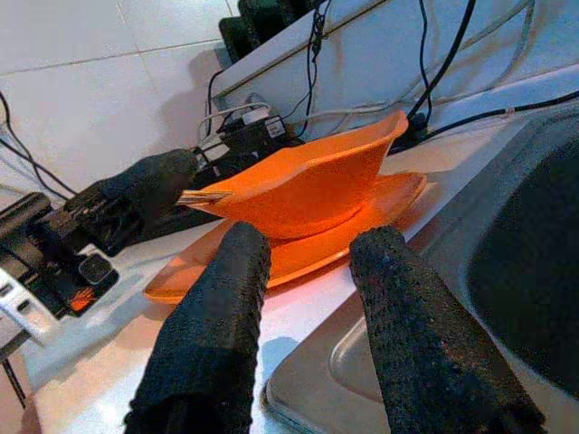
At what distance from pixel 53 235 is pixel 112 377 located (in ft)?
0.312

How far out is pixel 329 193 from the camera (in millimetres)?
244

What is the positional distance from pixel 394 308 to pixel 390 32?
1.695 ft

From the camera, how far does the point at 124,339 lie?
0.852ft

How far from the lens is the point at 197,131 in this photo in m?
0.845

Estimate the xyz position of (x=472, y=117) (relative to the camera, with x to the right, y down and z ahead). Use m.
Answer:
(0.227, -0.116, 0.442)

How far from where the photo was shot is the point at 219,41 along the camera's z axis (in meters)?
0.881

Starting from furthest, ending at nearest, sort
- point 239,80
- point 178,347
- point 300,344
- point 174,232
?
point 239,80
point 174,232
point 300,344
point 178,347

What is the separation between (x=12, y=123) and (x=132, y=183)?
1.966ft

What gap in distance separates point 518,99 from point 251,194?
1.230ft

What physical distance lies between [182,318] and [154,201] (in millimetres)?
163

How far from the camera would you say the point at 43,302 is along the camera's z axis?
17.5 cm

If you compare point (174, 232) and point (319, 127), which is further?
point (319, 127)

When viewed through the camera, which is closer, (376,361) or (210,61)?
(376,361)

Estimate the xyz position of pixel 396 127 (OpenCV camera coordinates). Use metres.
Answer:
(0.082, -0.064, 0.273)

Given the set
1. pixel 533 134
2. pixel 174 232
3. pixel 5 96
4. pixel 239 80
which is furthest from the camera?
pixel 239 80

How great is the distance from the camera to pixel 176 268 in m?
0.317

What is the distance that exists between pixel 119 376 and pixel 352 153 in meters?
0.196

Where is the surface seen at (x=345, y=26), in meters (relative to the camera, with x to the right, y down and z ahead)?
(0.086, -0.283, 0.547)

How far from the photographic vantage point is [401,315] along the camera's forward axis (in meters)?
0.071

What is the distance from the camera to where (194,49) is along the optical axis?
2.774 ft

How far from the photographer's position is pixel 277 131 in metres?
0.687

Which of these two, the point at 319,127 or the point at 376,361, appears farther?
the point at 319,127
